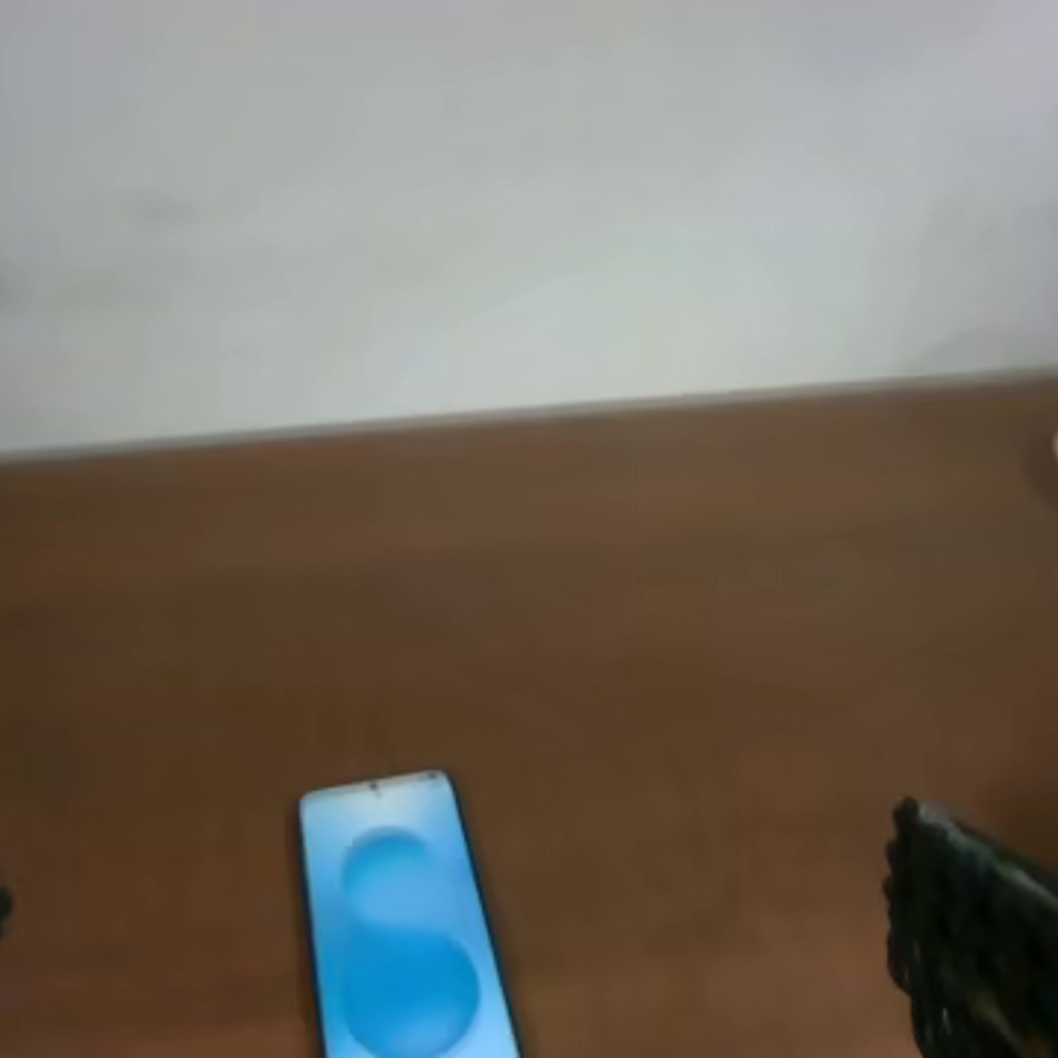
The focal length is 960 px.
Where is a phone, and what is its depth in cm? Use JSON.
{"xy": [409, 997], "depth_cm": 38.0}
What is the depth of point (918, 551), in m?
0.605
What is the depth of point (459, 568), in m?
0.587
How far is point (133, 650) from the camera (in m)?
0.530
